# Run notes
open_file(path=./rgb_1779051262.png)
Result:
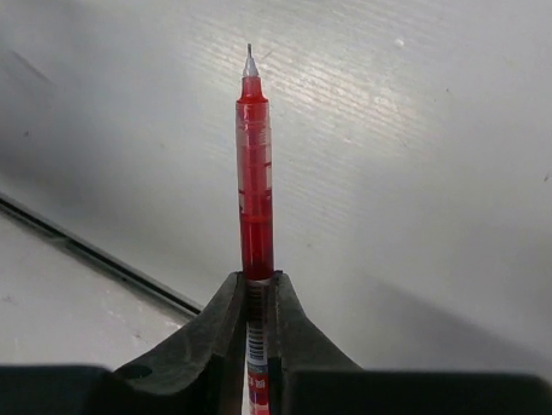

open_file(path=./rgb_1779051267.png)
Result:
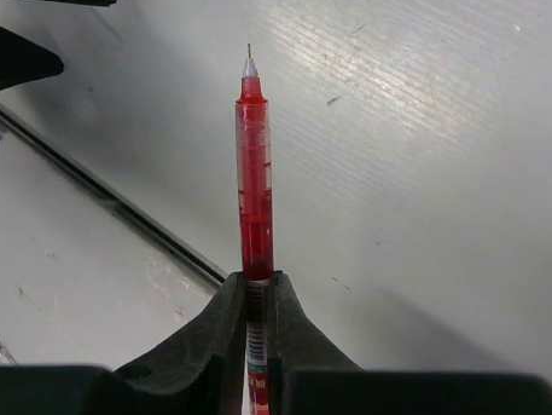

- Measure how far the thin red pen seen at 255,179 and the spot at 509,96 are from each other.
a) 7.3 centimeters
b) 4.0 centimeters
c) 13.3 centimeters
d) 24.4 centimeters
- c) 13.3 centimeters
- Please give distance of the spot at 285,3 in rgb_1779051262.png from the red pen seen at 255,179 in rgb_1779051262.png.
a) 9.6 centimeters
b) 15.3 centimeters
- b) 15.3 centimeters
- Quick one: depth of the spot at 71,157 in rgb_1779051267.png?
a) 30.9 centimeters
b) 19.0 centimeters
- a) 30.9 centimeters
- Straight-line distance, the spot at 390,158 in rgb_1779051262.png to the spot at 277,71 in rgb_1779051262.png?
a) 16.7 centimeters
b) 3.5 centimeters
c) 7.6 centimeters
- c) 7.6 centimeters
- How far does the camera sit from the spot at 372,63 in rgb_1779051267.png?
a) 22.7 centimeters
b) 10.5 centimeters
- a) 22.7 centimeters
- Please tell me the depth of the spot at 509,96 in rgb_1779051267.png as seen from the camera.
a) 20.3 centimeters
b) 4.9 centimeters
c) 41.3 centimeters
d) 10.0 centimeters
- a) 20.3 centimeters
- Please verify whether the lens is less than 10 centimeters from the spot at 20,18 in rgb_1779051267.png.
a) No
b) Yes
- a) No
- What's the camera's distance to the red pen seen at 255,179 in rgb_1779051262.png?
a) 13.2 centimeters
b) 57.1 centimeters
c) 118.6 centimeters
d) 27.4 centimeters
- a) 13.2 centimeters
